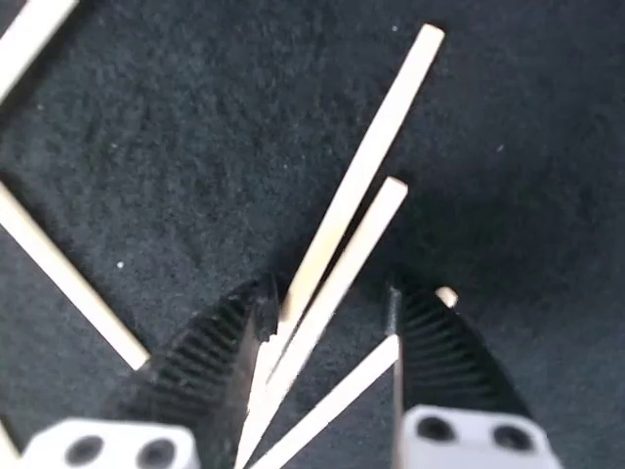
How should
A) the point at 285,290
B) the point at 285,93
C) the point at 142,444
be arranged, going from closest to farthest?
the point at 142,444 → the point at 285,93 → the point at 285,290

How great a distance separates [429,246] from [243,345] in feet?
0.17

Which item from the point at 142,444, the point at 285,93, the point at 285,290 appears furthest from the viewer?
the point at 285,290

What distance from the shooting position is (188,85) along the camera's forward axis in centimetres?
9.6

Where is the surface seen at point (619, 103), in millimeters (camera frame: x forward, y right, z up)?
(92, 65, 26)

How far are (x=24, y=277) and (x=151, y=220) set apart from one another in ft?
0.14

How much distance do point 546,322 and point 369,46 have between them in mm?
88

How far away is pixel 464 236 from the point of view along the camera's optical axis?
0.363 ft

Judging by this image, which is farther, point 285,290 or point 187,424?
point 285,290

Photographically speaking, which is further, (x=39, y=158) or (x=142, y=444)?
(x=39, y=158)

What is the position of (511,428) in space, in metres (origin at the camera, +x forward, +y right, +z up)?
(0.076, 0.035, -0.034)

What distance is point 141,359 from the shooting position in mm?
134

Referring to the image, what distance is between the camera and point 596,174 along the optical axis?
101 mm

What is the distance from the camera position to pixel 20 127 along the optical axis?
103mm

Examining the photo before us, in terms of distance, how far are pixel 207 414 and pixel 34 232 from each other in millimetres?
69

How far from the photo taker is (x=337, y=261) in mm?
116

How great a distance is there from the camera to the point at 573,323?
121 mm

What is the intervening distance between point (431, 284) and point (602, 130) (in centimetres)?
5.3

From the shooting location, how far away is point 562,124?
0.10 metres

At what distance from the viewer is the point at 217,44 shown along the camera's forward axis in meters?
0.09

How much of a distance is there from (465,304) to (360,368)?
37 millimetres

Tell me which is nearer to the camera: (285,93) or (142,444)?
(142,444)

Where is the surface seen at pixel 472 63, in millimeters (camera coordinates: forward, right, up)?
(90, 33, 33)
